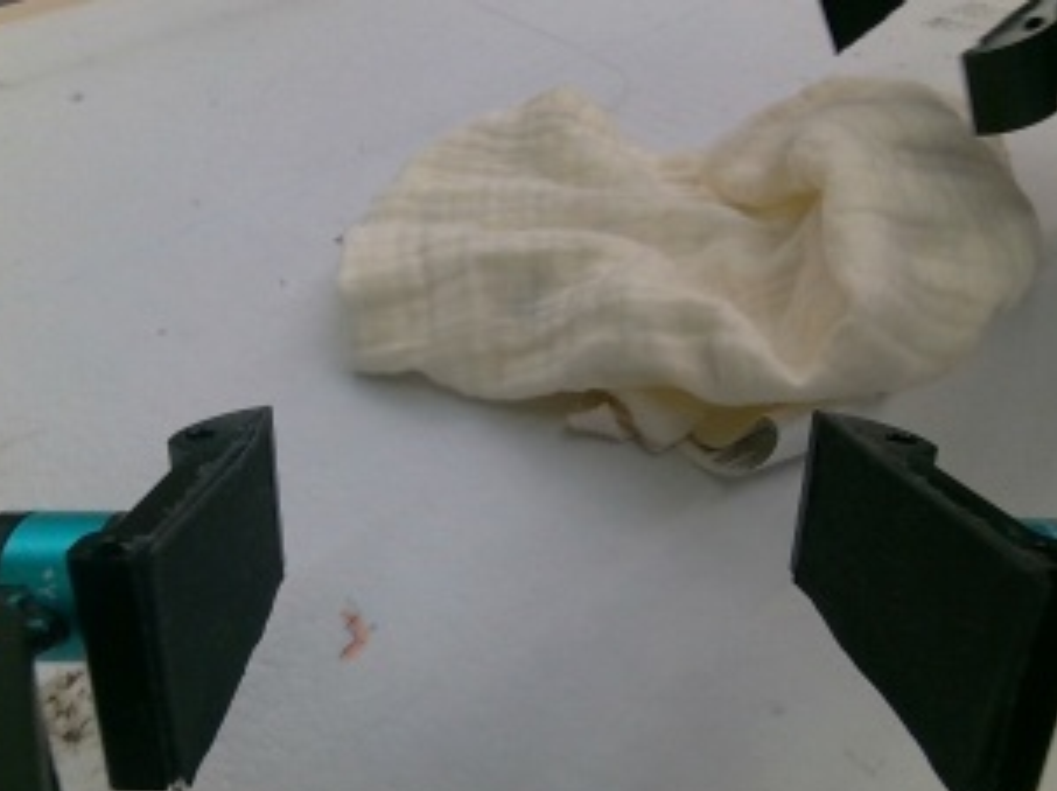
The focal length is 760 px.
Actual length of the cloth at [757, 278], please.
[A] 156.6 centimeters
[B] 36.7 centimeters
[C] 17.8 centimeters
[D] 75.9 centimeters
C

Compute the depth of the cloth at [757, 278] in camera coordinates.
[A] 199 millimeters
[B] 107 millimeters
A

